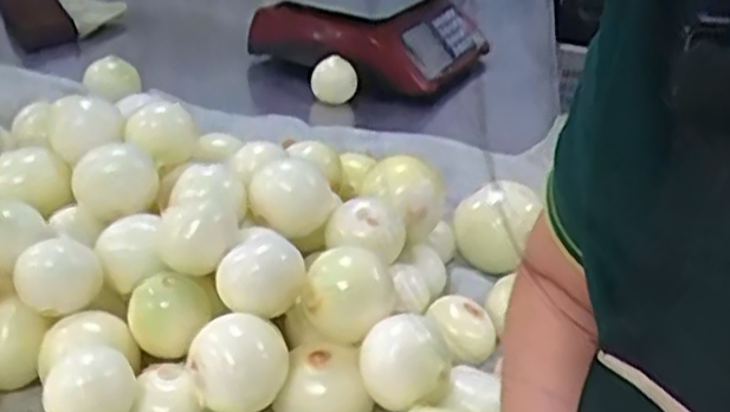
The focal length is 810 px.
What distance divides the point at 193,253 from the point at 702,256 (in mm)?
509

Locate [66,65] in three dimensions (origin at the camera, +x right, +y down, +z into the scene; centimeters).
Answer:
(-49.6, -23.3, 135.3)

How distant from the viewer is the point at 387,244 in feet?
2.49

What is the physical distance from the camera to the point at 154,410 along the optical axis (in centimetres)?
63.7

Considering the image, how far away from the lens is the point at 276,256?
0.64 meters

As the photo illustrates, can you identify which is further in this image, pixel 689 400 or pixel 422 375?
pixel 422 375

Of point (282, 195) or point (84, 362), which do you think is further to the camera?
point (282, 195)

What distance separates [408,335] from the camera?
63.1 centimetres

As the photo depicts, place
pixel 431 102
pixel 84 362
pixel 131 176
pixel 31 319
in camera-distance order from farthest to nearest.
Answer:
1. pixel 431 102
2. pixel 131 176
3. pixel 31 319
4. pixel 84 362

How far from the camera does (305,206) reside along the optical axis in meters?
0.75

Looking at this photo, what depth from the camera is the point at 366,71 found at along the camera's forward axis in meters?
1.39

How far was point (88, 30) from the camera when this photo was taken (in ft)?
5.34

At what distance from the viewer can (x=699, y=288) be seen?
0.25 meters

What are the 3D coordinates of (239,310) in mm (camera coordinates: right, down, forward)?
(-99, 83, 645)

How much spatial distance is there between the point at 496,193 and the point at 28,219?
18.65 inches

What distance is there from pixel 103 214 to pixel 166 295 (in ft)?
0.45

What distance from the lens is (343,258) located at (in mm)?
665

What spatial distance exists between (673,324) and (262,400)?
1.357 feet

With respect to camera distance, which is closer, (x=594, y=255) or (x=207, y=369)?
(x=594, y=255)

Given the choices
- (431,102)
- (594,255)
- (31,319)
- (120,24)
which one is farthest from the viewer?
(120,24)

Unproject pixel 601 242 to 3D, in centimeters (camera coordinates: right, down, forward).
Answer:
(8.5, 1.3, 29.1)

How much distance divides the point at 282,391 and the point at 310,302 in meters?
0.07

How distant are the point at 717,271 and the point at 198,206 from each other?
497 mm
